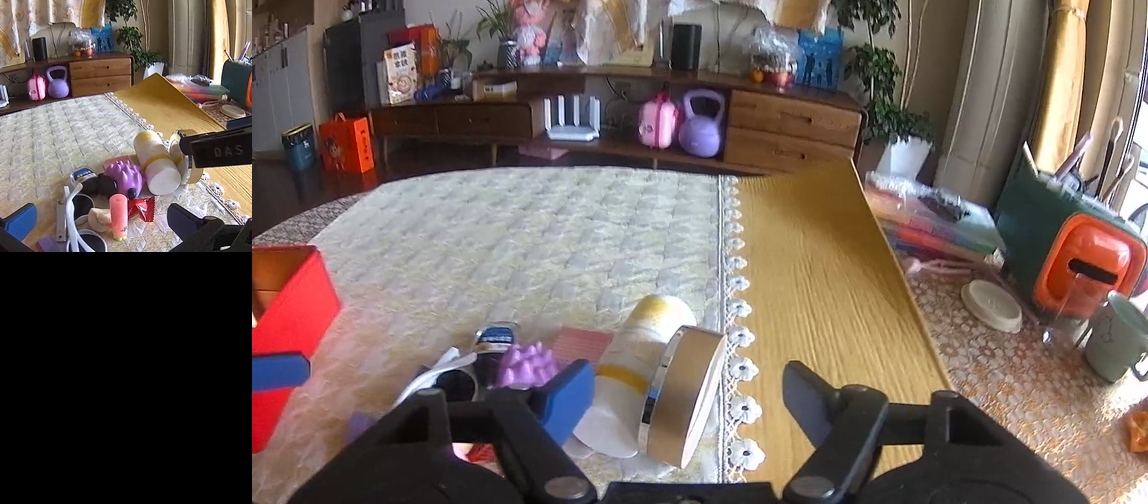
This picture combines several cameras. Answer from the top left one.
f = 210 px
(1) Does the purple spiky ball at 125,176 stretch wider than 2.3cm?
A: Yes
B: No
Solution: A
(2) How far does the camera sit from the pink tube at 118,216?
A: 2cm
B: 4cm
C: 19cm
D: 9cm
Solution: C
